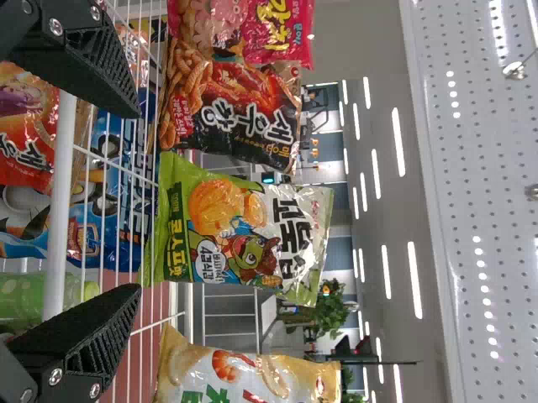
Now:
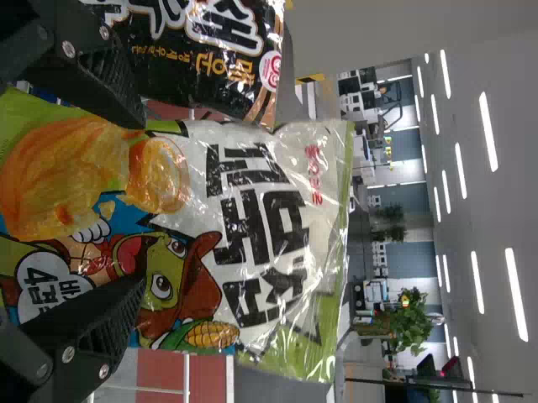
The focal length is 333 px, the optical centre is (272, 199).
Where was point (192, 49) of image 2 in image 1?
[265, 142]
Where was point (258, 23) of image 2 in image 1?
[291, 130]
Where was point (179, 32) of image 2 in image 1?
[261, 135]
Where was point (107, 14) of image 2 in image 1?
[228, 125]
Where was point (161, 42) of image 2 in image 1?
[252, 138]
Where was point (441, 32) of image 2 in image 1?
[364, 65]
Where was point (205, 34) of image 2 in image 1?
[271, 136]
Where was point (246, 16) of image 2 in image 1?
[287, 127]
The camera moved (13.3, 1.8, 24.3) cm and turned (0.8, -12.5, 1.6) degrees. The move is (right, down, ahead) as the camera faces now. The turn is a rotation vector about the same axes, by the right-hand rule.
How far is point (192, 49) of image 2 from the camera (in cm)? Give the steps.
In image 1: (265, 142)
Lens distortion: small
Corrected for the turn = (265, 142) rotated by (-0.8, 12.5, -1.6) degrees = (337, 145)
Parallax in x = 337 − 192 = 145 px
Pixels from centre = 337 − 272 = 65 px
Depth = (focal length × move right − pixels from centre × move ahead) / parallax = (333 × 13.3 − 65 × 24.3) / 145 = (4428.9 − 1579.5) / 145 = 2849.4 / 145 = 19.7 cm
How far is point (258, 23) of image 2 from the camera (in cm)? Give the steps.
In image 1: (291, 130)
Lens distortion: small
Corrected for the turn = (291, 130) rotated by (-0.8, 12.5, -1.6) degrees = (364, 131)
Parallax in y = 131 − 23 = 108 px
Pixels from centre = 131 − 199 = -68 px
Depth = (focal length × move down − pixels from centre × move ahead) / parallax = (333 × 1.8 − (-68) × 24.3) / 108 = (599.4 − (-1652.4)) / 108 = 2251.8 / 108 = 20.9 cm
